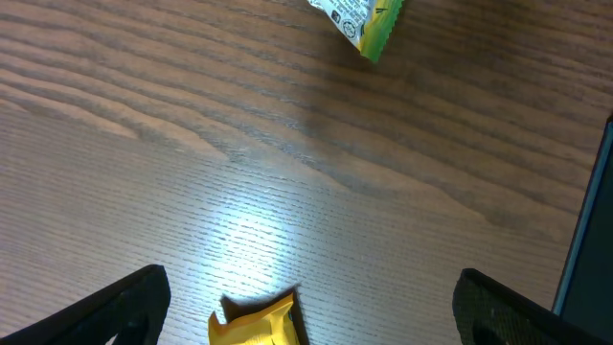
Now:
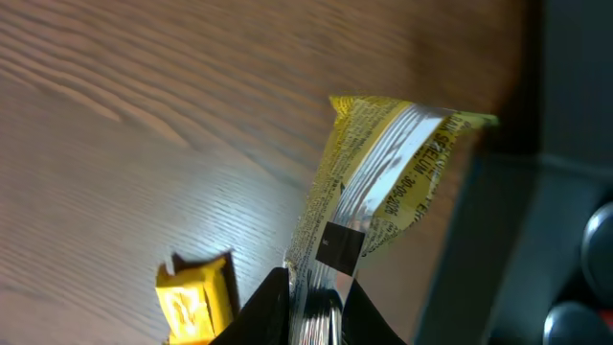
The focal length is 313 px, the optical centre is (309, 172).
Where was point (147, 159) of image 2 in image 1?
[175, 182]
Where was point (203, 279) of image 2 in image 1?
[270, 331]
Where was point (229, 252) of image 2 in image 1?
[294, 289]
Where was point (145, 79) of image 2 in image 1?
[160, 78]
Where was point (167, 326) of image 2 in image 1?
out of view
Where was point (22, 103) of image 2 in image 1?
[6, 129]
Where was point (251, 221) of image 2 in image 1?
[318, 247]
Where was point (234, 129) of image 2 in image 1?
[285, 130]
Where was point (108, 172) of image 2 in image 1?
[126, 203]
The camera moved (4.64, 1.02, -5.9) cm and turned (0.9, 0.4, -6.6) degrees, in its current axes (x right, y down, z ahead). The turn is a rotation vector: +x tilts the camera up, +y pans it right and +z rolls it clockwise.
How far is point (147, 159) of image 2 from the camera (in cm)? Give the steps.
Same point in image 1: (175, 182)
Lens distortion: small
With the camera's turn undone = (175, 182) rotated by (-0.9, -0.4, 6.6) degrees = (172, 171)
Shift in x = 172 − 147 = 25 px
Pixels from centre = 172 − 309 = -137 px
Depth = (focal length × move right − pixels from centre × move ahead) ÷ shift = (313 × 4.64 − (-137) × (-5.9)) ÷ 25 = (1452.32 − 808.3) ÷ 25 = 644.02 ÷ 25 = 25.8 cm
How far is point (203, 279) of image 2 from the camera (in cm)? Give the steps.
Same point in image 1: (270, 331)
Lens distortion: small
With the camera's turn undone = (270, 331) rotated by (-0.9, -0.4, 6.6) degrees = (249, 332)
Shift in y = 332 − 279 = 53 px
Pixels from centre = 332 − 172 = 160 px
Depth = (focal length × move down − pixels from centre × move ahead) ÷ shift = (313 × 1.02 − 160 × (-5.9)) ÷ 53 = (319.26 − (-944)) ÷ 53 = 1263.26 ÷ 53 = 23.8 cm
